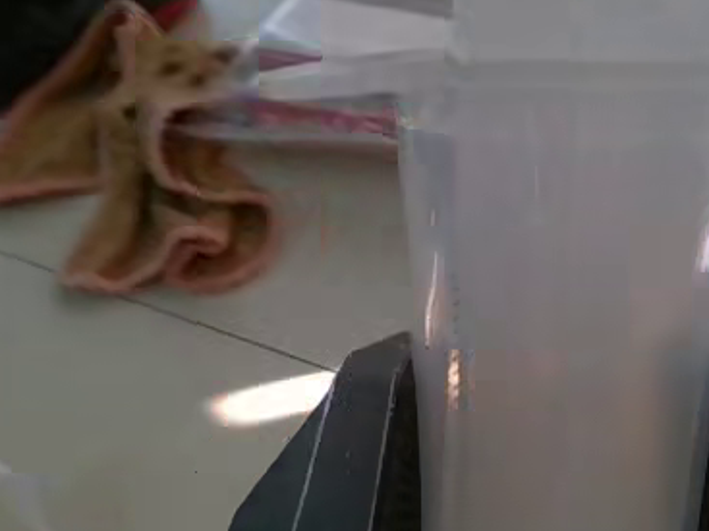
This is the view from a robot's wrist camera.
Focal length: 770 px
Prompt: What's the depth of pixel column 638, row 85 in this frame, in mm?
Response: Measured from the camera, pixel column 638, row 85 is 66 mm away.

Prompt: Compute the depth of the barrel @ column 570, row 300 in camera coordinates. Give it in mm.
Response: The camera is separated from the barrel @ column 570, row 300 by 69 mm.

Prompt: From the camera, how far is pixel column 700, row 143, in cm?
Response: From where the picture was taken, pixel column 700, row 143 is about 6.7 cm away.

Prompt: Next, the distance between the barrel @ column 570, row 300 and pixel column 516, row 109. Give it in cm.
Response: As the crow flies, the barrel @ column 570, row 300 to pixel column 516, row 109 is 1.8 cm.

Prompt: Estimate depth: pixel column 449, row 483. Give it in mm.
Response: Along the camera's viewing axis, pixel column 449, row 483 is 77 mm out.

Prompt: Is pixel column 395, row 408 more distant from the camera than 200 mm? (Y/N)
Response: N

